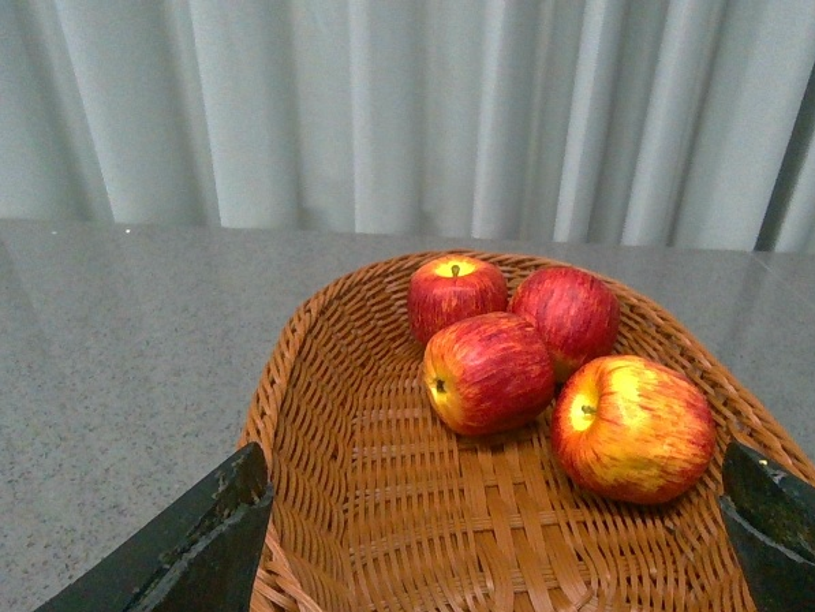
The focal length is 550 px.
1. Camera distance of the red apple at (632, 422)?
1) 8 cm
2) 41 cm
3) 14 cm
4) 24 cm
4
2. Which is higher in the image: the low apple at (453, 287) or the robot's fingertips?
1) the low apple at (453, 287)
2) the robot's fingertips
1
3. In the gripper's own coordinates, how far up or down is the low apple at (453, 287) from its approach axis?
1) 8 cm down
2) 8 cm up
1
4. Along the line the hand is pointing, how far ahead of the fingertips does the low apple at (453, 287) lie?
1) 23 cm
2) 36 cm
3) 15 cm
1
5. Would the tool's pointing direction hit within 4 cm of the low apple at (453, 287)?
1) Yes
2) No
2
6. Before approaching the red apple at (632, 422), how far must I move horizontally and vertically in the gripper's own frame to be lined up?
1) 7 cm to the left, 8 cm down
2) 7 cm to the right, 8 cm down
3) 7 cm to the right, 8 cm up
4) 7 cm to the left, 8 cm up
2
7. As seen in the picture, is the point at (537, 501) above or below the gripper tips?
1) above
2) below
2
